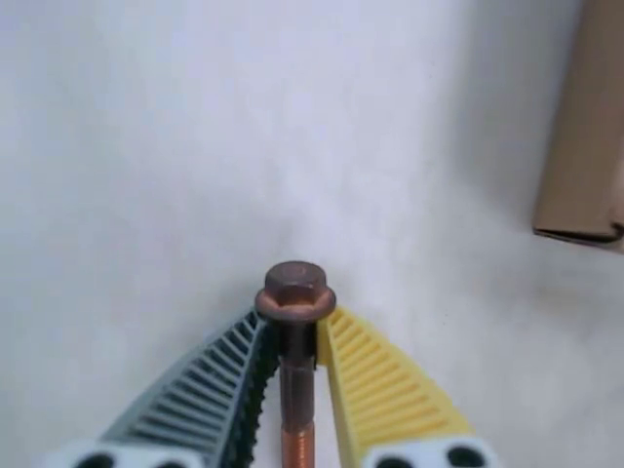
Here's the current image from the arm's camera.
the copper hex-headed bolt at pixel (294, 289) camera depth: 10.9 cm
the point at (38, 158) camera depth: 14.4 cm
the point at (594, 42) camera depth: 12.3 cm
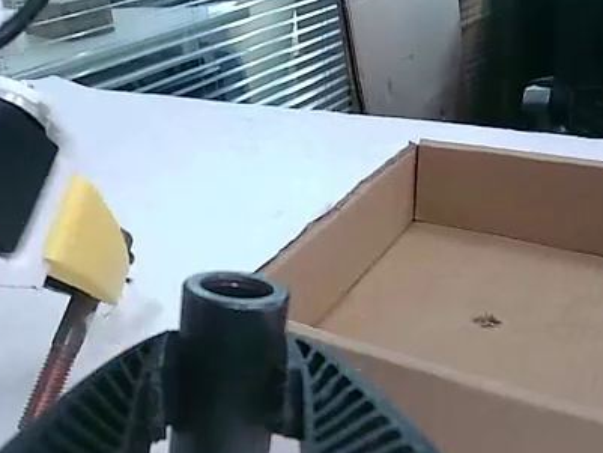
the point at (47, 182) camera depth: 17.7 cm
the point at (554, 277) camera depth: 28.5 cm
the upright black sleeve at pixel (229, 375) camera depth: 11.2 cm
